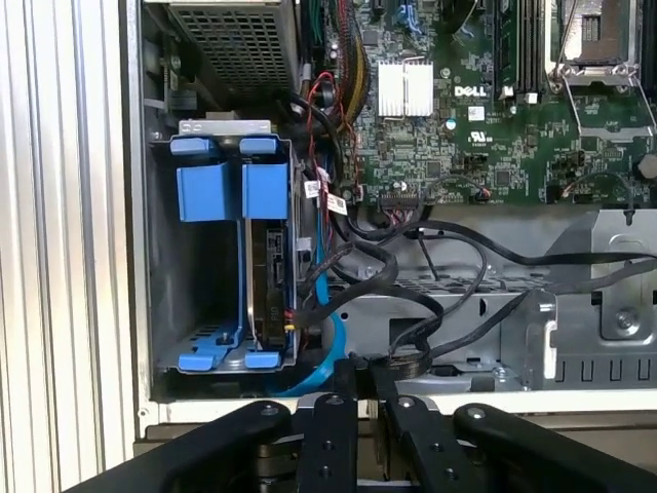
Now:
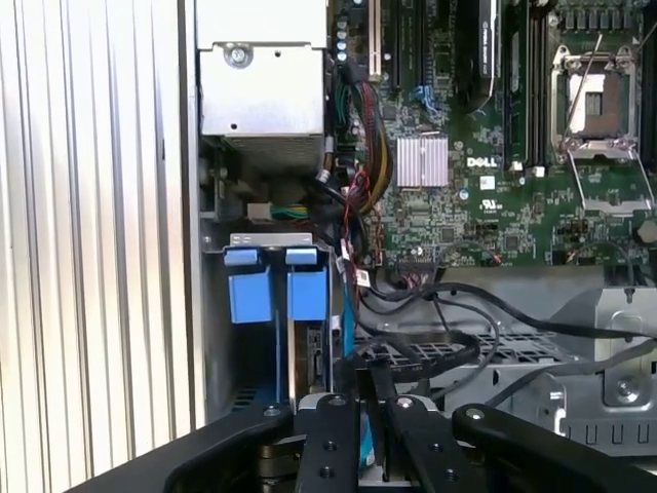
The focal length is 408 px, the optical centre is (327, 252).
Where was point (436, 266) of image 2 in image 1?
[422, 202]
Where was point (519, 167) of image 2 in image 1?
[510, 93]
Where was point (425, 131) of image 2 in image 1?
[409, 57]
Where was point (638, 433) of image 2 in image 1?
[638, 370]
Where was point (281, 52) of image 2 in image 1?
out of view
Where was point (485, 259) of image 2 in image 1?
[474, 194]
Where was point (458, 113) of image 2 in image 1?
[444, 36]
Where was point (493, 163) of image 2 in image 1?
[482, 93]
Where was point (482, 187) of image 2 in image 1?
[471, 118]
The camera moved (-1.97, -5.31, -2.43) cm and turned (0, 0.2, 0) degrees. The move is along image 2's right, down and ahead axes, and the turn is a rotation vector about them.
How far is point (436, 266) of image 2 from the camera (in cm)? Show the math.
In image 1: (422, 202)
Lens distortion: small
Without the rotation = (422, 202) rotated by (0, -0.2, 0) degrees = (420, 202)
Disparity in y = 202 - 266 = -64 px
Pixels from centre = 202 - 252 = -50 px
Depth = (focal length × move down - pixels from centre × move ahead) / disparity = (408 × (-5.31) - (-50) × (-2.43)) / (-64) = (-2166.48 - 121.5) / (-64) = -2287.98 / (-64) = 35.7 cm
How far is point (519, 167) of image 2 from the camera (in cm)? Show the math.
In image 1: (510, 93)
Lens distortion: small
Without the rotation = (510, 93) rotated by (0, -0.2, 0) degrees = (508, 93)
Disparity in y = 93 - 167 = -74 px
Pixels from centre = 93 - 252 = -159 px
Depth = (focal length × move down - pixels from centre × move ahead) / disparity = (408 × (-5.31) - (-159) × (-2.43)) / (-74) = (-2166.48 - 386.37) / (-74) = -2552.85 / (-74) = 34.5 cm
